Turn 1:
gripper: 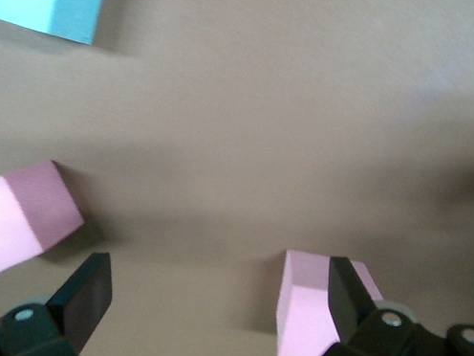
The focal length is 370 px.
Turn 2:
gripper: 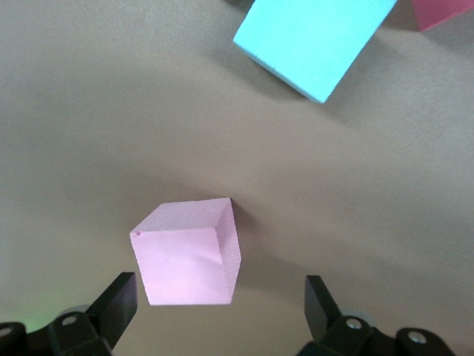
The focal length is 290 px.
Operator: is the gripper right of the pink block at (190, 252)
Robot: Yes
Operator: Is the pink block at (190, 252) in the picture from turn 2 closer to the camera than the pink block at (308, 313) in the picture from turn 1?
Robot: Yes
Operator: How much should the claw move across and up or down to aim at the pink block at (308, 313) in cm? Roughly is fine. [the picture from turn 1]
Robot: 5 centimetres to the right; 6 centimetres down
